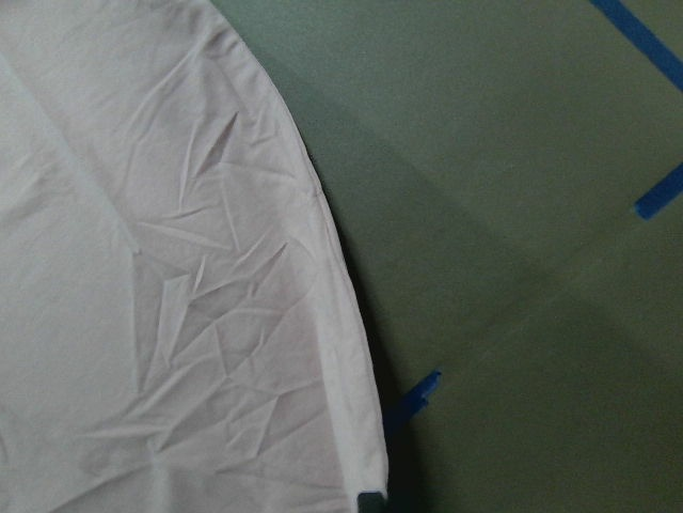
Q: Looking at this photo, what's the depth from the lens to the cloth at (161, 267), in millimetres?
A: ~264 millimetres
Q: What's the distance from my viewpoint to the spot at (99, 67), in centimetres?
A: ~27.8 centimetres
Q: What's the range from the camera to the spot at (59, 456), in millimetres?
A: ~264 millimetres
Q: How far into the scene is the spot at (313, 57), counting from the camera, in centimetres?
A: ~26.1 centimetres
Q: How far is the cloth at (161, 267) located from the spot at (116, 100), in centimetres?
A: ~9.8 centimetres
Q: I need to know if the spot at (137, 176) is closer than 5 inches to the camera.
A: No
